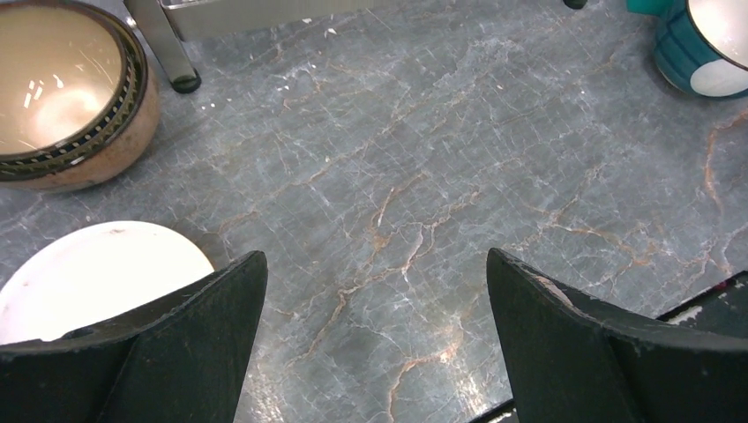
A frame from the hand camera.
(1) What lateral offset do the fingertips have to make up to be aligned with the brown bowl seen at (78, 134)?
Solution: Just about 16.8 cm to the left.
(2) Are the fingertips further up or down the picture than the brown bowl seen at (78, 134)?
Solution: In the picture, the fingertips appear further down.
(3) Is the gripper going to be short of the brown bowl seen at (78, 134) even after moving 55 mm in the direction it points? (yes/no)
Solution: Yes.
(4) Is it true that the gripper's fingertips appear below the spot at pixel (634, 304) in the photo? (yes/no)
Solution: No.
